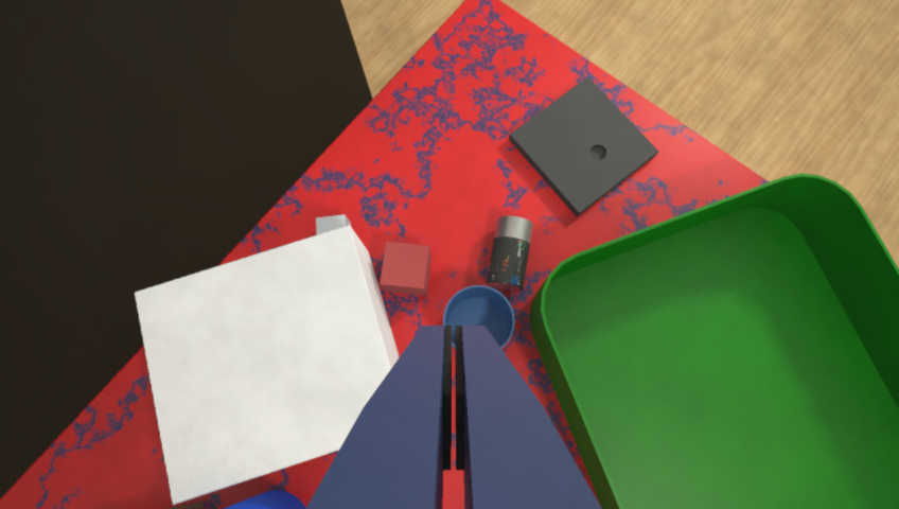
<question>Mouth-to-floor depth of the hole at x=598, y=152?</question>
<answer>0.2 in</answer>
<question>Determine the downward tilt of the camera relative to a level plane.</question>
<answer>76 degrees</answer>
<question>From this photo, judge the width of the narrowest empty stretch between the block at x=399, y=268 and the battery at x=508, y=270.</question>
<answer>2.1 in</answer>
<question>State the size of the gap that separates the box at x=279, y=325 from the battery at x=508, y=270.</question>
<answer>3.7 in</answer>
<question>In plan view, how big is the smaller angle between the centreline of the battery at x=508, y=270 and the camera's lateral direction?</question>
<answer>79 degrees</answer>
